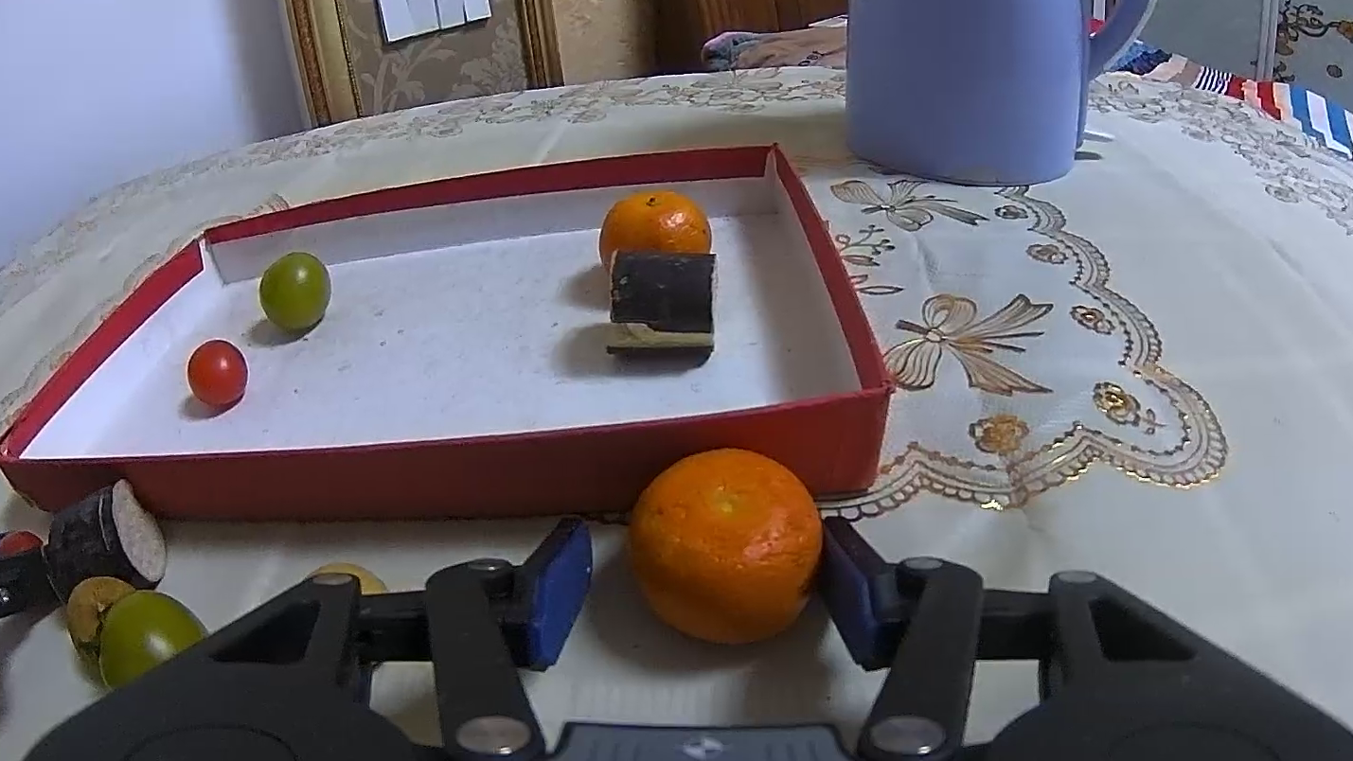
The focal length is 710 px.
Someone meant to say 'the right one' of the green fruit at (x=296, y=284) and the tall blue kettle, as the camera sees them, but said 'the left one' by mistake. Which did they intend, the green fruit at (x=296, y=284) or the tall blue kettle? Format: JSON
=> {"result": "the tall blue kettle"}
To help a person at the camera spot the orange at (x=722, y=528), should I tell them it's left or right of the green fruit at (x=296, y=284)? Format: JSON
=> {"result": "right"}
For which would a laser rangefinder at the camera measure a shorter light flight time: the orange at (x=722, y=528) or the green fruit at (x=296, y=284)? Format: JSON
=> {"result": "the orange"}
In the camera image, which one lacks the other on its right side: the orange at (x=722, y=528) or the tall blue kettle? Format: JSON
=> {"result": "the tall blue kettle"}
Switching sharp focus from the tall blue kettle to the orange at (x=722, y=528), should the focus distance move nearer or farther? Format: JSON
=> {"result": "nearer"}
If a gradient fades the image to black at its top edge, which of the green fruit at (x=296, y=284) or the tall blue kettle would be dimmed more? Format: JSON
=> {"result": "the tall blue kettle"}
